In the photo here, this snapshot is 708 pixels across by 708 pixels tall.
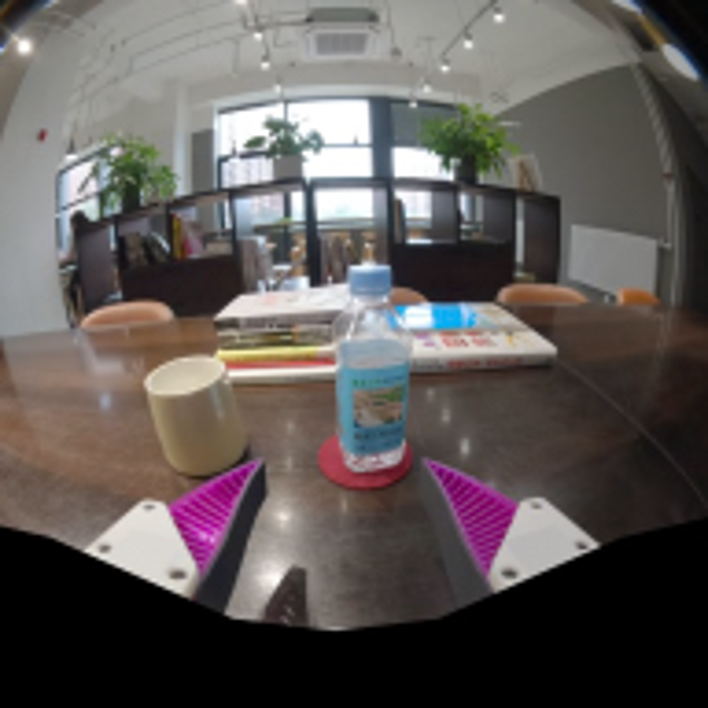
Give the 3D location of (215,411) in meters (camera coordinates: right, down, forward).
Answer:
(-0.118, 0.050, 0.257)

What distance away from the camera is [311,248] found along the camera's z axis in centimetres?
148.3

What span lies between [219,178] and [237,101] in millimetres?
1685

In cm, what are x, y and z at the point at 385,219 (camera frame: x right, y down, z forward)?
(16.4, -67.3, 152.1)

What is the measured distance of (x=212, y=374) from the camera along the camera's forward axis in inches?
11.68

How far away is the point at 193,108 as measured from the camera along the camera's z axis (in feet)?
13.768

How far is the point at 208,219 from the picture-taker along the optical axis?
5544mm

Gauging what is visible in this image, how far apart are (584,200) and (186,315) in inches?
167.97

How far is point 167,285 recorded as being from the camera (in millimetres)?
1472

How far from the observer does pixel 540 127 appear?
10.206ft

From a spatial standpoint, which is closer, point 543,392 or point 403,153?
point 543,392

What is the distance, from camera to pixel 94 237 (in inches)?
59.74

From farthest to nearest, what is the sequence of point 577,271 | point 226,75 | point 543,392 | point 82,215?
point 226,75 → point 577,271 → point 82,215 → point 543,392

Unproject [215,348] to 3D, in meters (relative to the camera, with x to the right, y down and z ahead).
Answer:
(-0.260, -0.009, 0.571)

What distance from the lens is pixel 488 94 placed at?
398.7cm

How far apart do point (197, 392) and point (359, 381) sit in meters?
0.132

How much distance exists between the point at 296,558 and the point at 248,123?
6845 mm

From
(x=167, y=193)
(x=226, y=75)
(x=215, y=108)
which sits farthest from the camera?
(x=215, y=108)

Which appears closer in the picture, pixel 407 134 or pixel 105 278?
pixel 105 278

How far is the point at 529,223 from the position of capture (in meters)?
1.881

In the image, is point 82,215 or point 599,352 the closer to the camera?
point 599,352

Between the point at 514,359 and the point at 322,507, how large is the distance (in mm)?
357

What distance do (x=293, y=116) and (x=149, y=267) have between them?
206.44 inches
